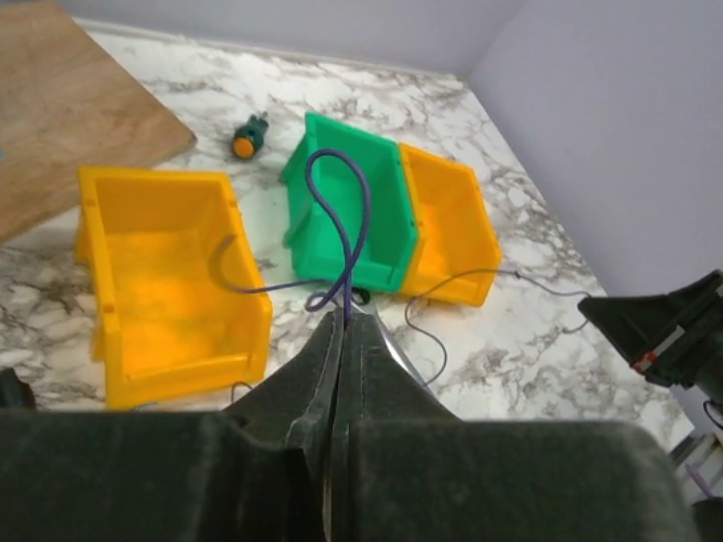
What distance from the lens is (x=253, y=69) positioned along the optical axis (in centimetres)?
69.0

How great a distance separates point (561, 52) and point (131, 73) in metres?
0.678

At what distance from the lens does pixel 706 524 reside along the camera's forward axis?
0.490 m

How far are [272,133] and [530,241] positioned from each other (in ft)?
1.398

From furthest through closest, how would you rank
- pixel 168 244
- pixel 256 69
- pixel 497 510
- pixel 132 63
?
pixel 256 69
pixel 132 63
pixel 168 244
pixel 497 510

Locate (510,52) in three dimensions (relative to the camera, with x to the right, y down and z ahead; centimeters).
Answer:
(27.4, -40.1, 93.8)

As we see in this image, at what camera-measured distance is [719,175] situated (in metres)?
0.716

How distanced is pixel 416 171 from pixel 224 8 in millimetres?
322

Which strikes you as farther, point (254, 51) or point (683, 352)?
point (254, 51)

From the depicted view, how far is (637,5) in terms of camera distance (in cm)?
76.4

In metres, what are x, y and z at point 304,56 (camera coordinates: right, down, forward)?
(-0.085, -0.318, 0.767)

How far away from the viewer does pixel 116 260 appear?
1.490 ft

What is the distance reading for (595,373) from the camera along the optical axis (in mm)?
709

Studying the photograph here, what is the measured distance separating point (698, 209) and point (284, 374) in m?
0.829

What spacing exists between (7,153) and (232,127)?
0.237m

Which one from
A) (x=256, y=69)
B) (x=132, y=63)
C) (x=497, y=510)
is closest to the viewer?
(x=497, y=510)

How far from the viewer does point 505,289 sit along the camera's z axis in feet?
2.324

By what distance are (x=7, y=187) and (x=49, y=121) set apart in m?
0.085

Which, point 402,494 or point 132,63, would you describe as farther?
point 132,63

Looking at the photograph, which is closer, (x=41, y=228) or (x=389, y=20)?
(x=41, y=228)

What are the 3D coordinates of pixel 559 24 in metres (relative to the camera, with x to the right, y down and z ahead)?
(0.335, -0.416, 0.858)

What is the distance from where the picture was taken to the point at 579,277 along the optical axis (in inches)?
32.39

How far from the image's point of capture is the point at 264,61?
2.331 feet
